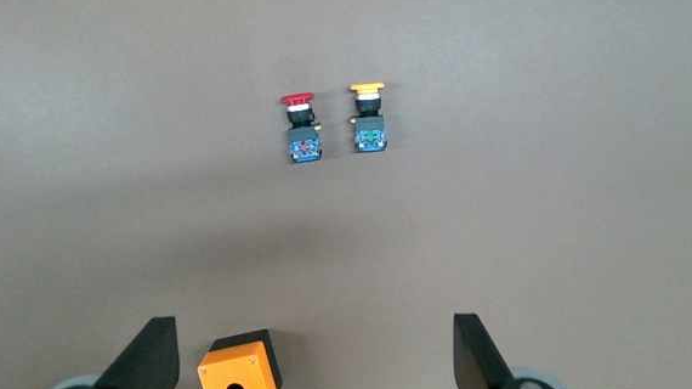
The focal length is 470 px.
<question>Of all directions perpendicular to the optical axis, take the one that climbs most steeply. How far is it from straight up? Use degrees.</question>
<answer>78</answer>
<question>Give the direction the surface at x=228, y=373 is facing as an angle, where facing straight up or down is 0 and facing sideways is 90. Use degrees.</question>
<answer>2</answer>
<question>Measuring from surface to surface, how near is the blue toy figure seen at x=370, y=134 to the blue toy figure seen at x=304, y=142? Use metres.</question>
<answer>0.036</answer>
